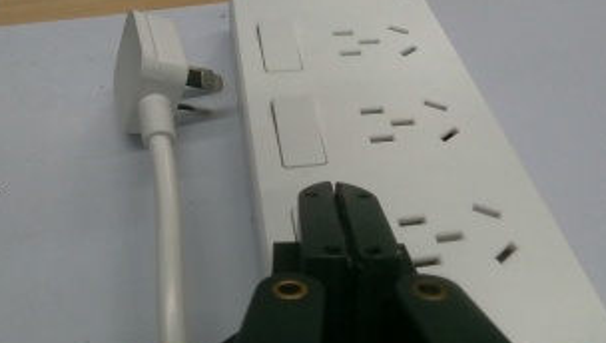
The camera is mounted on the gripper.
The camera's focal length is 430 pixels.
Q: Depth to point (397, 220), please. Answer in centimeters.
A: 12.4 centimeters
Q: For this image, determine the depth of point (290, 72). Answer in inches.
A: 6.3 inches
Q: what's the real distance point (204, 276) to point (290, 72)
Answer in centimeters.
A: 7.8 centimeters
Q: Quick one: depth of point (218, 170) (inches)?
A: 6.4 inches
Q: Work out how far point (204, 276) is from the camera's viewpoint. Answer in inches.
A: 5.3 inches
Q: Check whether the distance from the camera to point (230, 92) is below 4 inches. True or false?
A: false
